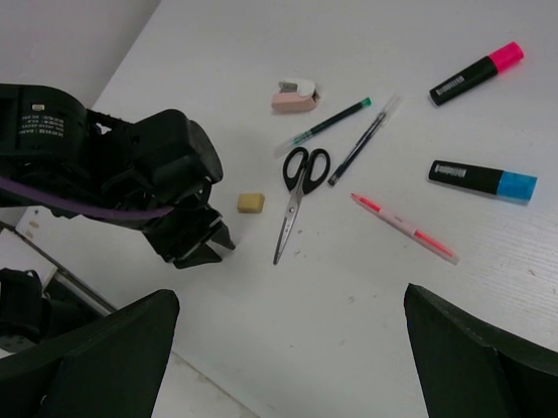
Operator: If the gripper must avoid moving toward the pink-capped marker at (386, 216), should it shift right or left in the camera image?
Robot: Left.
Operator: If the camera swivels sideways, in which direction, right or left, does the blue-capped marker at (486, 180) get centred before it is lost?
Robot: Right.
Operator: Suppose the pink-capped marker at (386, 216) and the yellow eraser switched positions. On which side of the yellow eraser would the pink-capped marker at (386, 216) then be, left or right?
Robot: Left.
Operator: Going to the blue-capped marker at (486, 180) after the yellow eraser, would the gripper head left or right?
Robot: Right.
